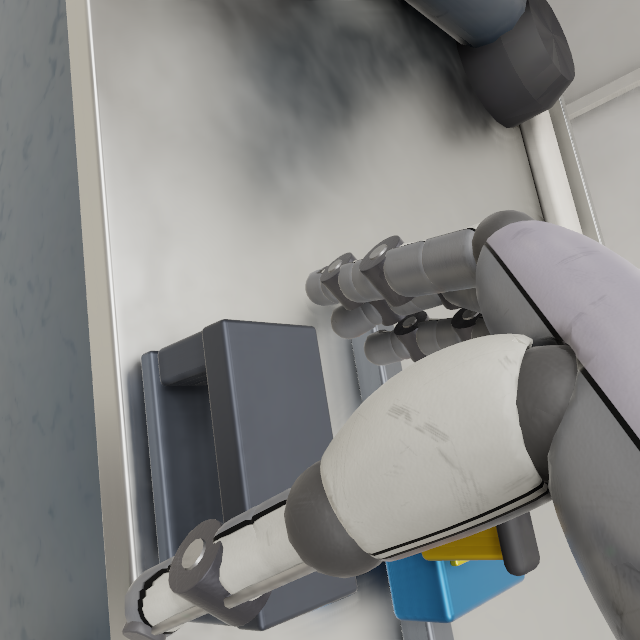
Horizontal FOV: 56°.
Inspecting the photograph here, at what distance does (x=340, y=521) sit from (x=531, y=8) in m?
0.876

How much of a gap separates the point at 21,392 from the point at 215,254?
310 mm

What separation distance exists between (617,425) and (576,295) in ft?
0.079

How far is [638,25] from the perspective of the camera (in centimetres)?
156.4

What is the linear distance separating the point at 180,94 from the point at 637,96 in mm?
1515

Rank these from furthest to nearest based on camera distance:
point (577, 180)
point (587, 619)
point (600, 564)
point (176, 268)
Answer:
point (577, 180), point (587, 619), point (176, 268), point (600, 564)

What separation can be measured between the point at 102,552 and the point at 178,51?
15.00 inches

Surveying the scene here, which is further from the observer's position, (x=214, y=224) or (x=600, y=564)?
(x=214, y=224)

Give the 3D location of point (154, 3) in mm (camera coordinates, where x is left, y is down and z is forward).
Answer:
(119, -228, 432)

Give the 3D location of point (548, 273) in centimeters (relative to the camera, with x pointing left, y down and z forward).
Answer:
(-3.5, -0.7, 9.2)

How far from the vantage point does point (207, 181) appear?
422 millimetres

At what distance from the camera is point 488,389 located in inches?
3.06

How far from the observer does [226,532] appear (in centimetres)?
10.6

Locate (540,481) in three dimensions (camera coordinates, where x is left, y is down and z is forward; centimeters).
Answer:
(-2.8, 2.1, 7.7)

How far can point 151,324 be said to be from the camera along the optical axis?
35.7 centimetres

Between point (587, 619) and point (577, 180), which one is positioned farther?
point (577, 180)

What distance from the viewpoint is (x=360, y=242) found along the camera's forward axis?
0.537 m

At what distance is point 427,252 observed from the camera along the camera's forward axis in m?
0.134

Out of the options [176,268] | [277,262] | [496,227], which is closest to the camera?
[496,227]

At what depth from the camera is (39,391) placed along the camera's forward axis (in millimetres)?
562

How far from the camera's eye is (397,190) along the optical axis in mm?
610

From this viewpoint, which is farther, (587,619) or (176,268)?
(587,619)
